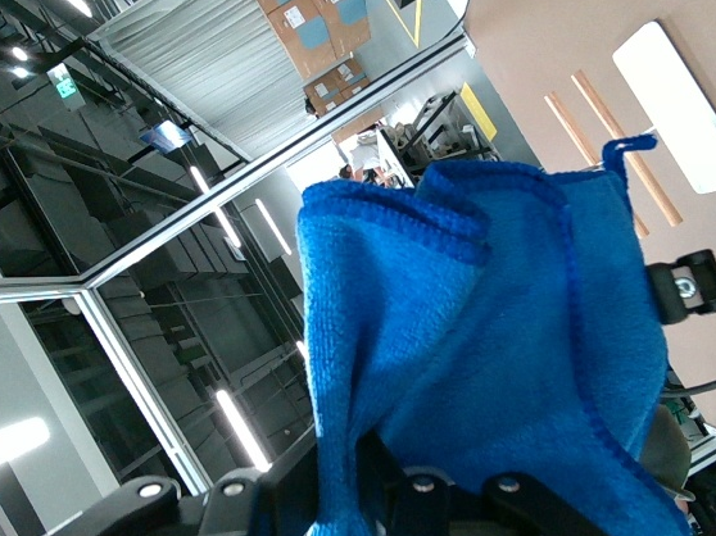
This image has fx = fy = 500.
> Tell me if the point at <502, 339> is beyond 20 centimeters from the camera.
No.
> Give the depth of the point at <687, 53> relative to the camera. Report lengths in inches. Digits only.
22.9
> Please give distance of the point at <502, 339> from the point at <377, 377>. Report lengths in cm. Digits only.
4.1
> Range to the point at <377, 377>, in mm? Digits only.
143
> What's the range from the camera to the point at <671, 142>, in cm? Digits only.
67.9
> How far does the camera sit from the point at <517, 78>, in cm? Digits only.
104.8
